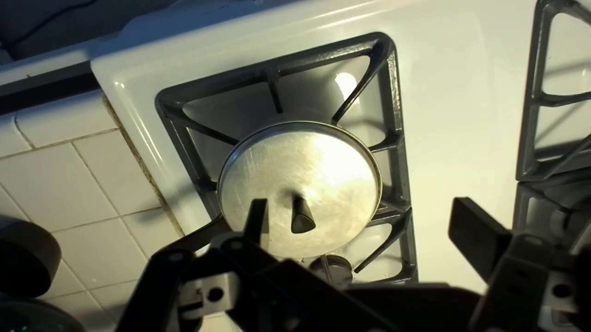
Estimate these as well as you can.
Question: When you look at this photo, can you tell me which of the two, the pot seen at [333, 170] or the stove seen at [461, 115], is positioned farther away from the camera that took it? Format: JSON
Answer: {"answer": "stove"}

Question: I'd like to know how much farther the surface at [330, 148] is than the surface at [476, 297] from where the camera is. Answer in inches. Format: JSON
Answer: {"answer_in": 8.1}

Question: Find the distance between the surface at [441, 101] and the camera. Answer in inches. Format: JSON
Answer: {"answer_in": 15.2}

